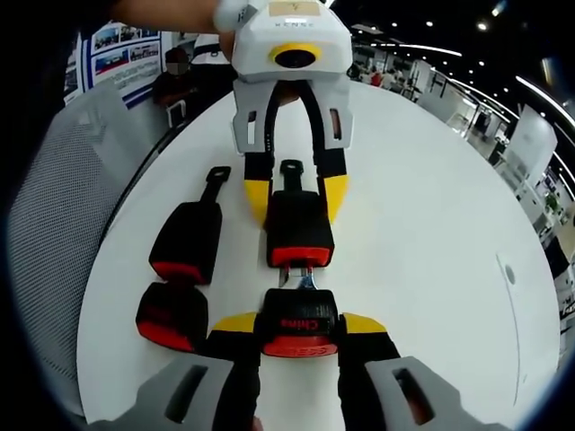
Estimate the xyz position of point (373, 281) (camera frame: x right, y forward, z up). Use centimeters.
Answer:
(7.3, 15.7, -5.4)

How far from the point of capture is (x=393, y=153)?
0.324 meters

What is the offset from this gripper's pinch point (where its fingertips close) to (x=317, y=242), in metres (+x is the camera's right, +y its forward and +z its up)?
(0.014, 0.017, 0.046)

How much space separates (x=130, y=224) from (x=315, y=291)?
22.4 centimetres

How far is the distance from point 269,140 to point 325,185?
0.061 m

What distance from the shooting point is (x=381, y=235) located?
0.627 ft

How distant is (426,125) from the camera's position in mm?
568

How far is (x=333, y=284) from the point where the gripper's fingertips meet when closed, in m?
0.043

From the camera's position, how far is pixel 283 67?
0.316 ft

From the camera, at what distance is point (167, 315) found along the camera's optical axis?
94 millimetres

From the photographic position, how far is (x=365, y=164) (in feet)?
0.910

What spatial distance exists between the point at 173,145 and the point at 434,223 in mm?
453

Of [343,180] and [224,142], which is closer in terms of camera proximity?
[343,180]

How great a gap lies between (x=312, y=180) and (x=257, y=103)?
129 millimetres

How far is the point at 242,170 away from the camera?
9.52 inches

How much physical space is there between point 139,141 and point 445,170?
2.055 feet

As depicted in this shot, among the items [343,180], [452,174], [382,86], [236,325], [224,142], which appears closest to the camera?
[236,325]

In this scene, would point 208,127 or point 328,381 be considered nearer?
point 328,381

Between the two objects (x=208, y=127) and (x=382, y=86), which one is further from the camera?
(x=382, y=86)

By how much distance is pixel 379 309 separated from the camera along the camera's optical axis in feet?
0.462

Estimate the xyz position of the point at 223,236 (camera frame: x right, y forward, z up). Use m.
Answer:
(-0.067, 0.175, -0.014)

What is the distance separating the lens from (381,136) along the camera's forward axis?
0.368m

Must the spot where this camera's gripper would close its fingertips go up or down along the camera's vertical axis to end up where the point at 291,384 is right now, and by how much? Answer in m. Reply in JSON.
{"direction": "down", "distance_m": 0.056}

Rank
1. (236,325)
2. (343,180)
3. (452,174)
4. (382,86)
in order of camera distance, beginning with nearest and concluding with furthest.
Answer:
(236,325)
(343,180)
(452,174)
(382,86)

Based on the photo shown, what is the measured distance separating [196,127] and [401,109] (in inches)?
32.76

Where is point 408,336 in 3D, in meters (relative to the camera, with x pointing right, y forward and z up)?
(0.102, 0.124, -0.101)

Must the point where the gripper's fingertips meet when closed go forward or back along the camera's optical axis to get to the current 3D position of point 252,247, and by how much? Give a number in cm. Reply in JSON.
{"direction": "forward", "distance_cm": 4.5}
